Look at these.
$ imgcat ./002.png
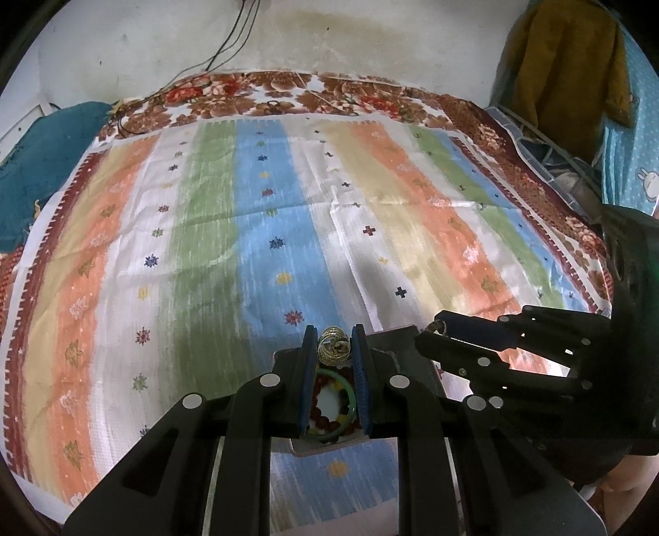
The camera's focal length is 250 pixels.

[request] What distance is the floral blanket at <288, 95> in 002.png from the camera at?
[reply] 26 inches.
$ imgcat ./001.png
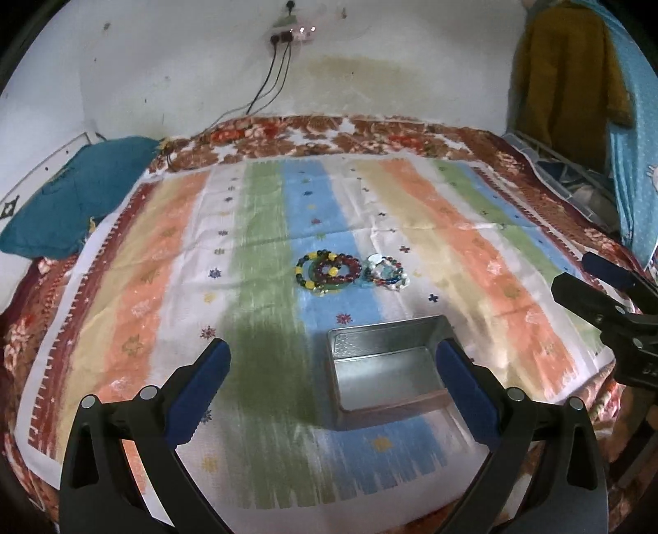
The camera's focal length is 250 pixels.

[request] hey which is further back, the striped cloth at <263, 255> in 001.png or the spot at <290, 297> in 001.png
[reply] The striped cloth at <263, 255> in 001.png.
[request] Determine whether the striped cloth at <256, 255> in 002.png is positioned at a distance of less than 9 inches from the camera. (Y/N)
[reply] N.
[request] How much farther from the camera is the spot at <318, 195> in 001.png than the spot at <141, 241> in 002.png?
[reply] 11 inches.
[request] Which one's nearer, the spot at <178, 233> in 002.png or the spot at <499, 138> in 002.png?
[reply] The spot at <178, 233> in 002.png.
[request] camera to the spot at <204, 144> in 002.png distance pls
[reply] 18 inches.
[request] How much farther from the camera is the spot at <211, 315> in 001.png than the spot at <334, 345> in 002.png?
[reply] 8 inches.
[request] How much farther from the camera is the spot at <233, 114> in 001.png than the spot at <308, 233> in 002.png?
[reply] 18 inches.
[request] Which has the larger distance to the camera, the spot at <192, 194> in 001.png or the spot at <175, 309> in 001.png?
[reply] The spot at <192, 194> in 001.png.
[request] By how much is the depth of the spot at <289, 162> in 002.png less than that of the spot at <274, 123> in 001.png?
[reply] 15 inches.
